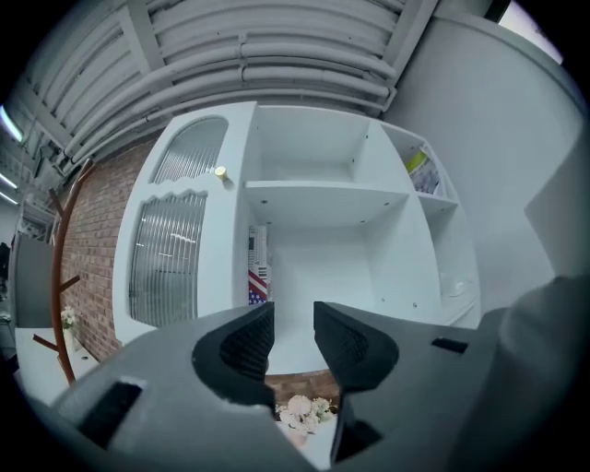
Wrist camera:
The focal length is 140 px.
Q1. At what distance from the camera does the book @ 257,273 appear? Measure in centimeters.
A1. 26.8 cm

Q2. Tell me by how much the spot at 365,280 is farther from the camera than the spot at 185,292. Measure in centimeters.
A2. 27.9 cm

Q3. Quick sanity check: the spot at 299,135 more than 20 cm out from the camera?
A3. yep

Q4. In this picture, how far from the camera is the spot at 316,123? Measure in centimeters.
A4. 39.7 cm

